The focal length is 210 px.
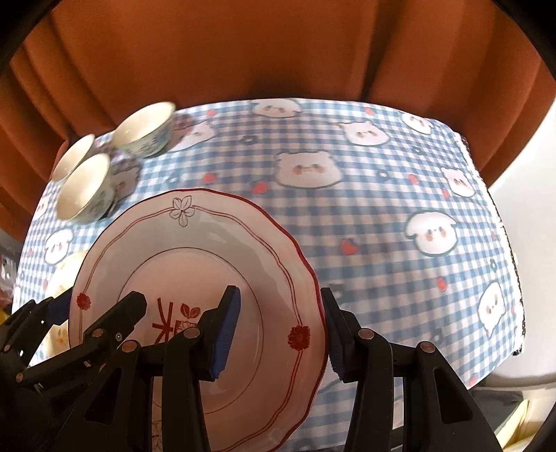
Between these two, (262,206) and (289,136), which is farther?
(289,136)

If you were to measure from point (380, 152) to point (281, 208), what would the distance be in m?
0.217

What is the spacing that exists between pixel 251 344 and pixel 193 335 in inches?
1.83

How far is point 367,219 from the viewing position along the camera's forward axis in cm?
26.8

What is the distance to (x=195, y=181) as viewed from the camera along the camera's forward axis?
0.293 meters

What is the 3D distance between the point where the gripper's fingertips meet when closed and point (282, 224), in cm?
14.3

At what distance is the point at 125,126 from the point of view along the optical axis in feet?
0.918

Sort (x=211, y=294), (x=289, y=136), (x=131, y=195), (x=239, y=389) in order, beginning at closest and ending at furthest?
(x=239, y=389)
(x=211, y=294)
(x=131, y=195)
(x=289, y=136)

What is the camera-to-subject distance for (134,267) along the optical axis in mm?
127

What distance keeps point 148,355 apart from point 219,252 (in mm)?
77

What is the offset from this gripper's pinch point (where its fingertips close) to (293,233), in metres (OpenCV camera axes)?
(0.019, -0.043, 0.127)

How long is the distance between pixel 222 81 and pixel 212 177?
231 millimetres

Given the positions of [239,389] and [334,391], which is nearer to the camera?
[239,389]

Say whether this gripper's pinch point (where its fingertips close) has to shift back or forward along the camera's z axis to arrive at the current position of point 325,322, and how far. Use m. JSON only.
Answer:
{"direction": "back", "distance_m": 0.039}

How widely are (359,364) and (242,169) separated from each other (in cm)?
29.3

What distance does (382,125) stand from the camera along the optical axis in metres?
0.365

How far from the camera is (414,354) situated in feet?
0.201

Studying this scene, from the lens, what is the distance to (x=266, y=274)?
11.1 centimetres

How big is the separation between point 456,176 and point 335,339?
458mm

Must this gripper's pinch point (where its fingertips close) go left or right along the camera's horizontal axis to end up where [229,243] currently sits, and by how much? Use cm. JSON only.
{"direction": "left", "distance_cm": 2.9}

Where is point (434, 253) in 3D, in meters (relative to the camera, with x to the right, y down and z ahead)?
(0.227, 0.021, 0.246)

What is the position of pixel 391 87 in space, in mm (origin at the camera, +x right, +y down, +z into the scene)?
(255, -337, 336)

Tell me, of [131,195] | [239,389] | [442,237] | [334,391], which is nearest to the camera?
[239,389]

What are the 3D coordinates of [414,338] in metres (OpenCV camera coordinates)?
(0.167, 0.120, 0.200)

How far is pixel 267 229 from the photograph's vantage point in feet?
0.381

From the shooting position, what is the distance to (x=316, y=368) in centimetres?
8.1

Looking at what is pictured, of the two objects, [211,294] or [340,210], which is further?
[340,210]
